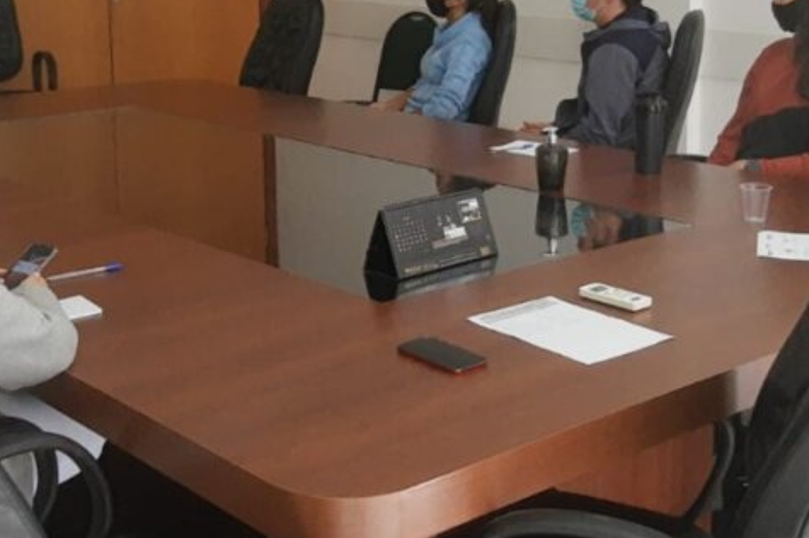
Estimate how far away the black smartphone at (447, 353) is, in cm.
201.8
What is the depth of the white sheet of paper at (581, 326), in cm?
216.2
